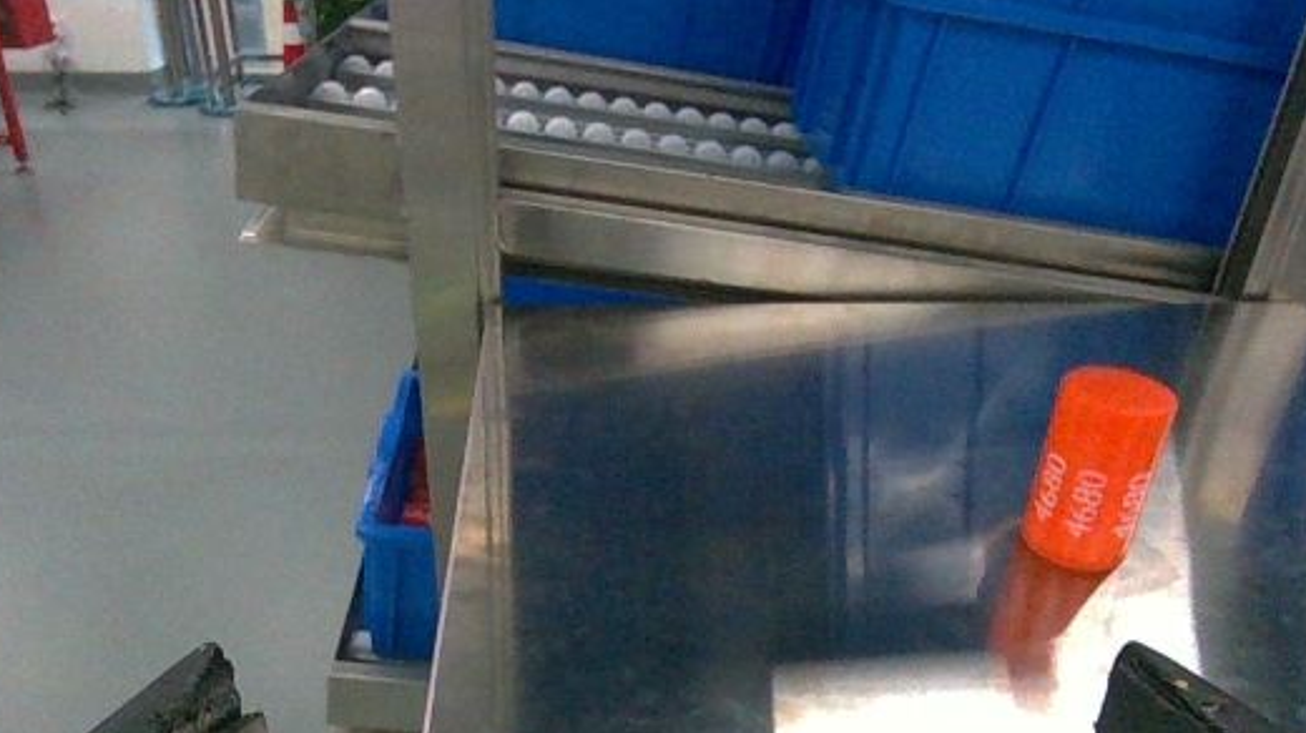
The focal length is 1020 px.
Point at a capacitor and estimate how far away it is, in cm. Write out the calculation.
Location: (1093, 470)
Opposite edges: (1061, 568), (1127, 371)
Apparent size = sqrt((1127 - 1061)**2 + (568 - 371)**2) = 208 px
Real size ~ 9.5 cm
Depth = focal length * real size / apparent size = 1020 * 9.5 / 208 = 46.6 cm
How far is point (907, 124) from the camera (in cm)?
80.0
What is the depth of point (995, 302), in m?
0.773
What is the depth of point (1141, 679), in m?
0.094
